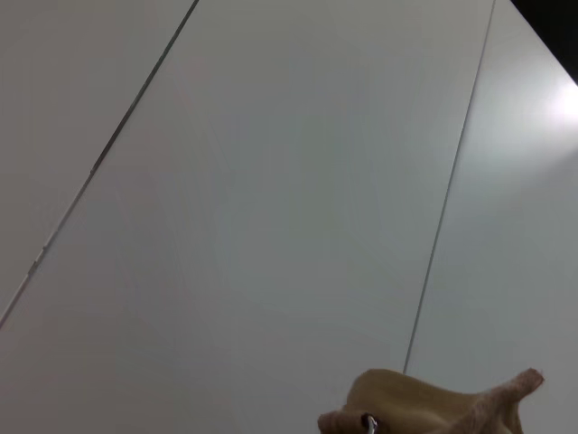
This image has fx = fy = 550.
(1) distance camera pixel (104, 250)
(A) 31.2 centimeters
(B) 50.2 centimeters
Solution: (B)
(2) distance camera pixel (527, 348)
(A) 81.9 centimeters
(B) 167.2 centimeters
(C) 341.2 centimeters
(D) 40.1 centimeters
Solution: (A)
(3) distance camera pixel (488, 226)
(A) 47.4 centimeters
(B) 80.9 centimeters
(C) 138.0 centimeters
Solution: (B)
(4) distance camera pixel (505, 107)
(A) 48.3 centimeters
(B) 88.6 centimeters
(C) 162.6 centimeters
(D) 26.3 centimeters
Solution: (B)
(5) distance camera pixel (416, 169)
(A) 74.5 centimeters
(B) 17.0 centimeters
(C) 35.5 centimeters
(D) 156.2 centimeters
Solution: (A)
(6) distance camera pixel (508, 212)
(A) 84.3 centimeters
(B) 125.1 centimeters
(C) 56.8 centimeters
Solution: (A)
